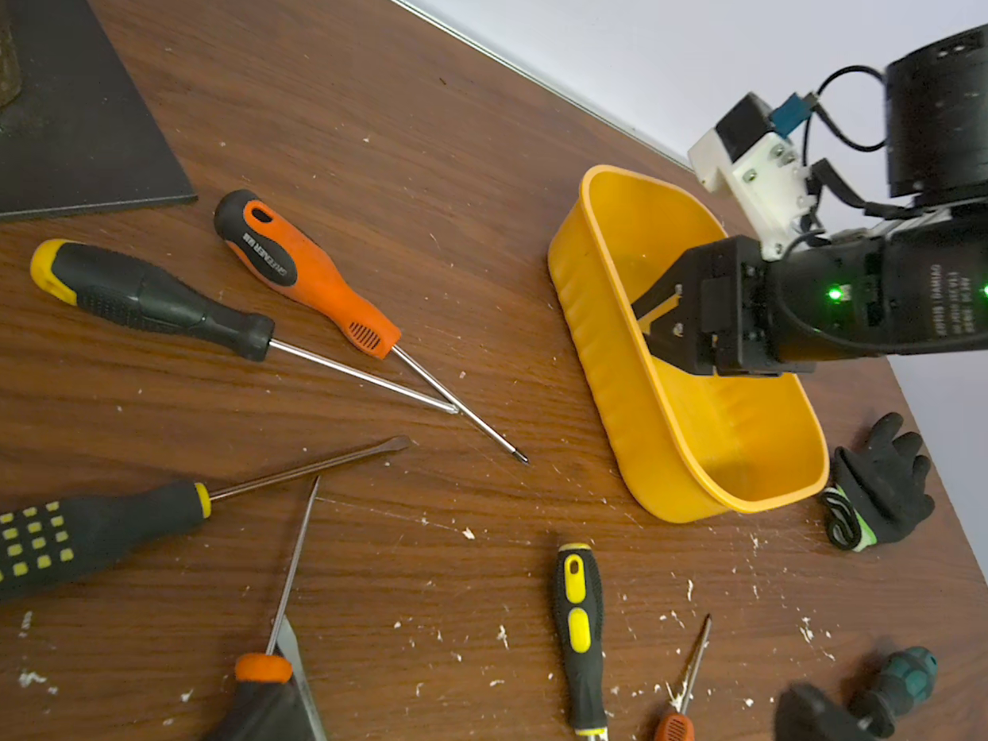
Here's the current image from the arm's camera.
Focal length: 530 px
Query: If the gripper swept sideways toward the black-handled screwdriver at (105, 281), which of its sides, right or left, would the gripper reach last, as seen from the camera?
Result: left
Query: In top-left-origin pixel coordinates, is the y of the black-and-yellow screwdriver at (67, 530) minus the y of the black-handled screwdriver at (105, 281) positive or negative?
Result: positive
